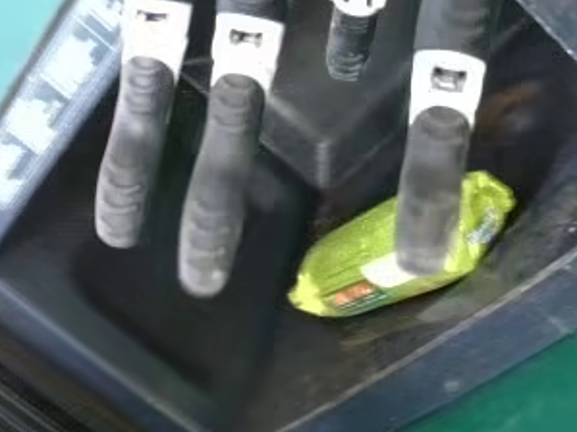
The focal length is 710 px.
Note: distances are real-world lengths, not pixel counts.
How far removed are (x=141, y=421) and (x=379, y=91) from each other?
307 mm

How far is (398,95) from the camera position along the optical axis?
549 millimetres

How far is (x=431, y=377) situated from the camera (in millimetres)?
333

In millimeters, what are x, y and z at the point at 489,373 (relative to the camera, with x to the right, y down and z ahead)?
(93, 76, 322)

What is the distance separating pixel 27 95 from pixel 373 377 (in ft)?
0.690

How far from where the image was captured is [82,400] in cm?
39.1

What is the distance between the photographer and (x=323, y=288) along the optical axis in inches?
16.44

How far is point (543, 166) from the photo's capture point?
33.9 centimetres

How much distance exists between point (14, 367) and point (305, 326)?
0.599 feet

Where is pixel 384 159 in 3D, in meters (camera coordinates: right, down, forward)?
(0.074, -0.043, 0.539)

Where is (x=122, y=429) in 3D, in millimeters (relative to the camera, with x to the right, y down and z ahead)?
(-94, 125, 395)

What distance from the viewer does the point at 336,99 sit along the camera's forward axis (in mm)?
560

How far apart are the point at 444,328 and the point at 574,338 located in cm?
5.9

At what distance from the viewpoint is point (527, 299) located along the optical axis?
0.291 meters

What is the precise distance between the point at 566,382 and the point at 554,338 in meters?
0.021

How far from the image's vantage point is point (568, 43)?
21.8cm

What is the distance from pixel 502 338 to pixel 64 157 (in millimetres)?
215

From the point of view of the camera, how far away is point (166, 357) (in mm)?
428
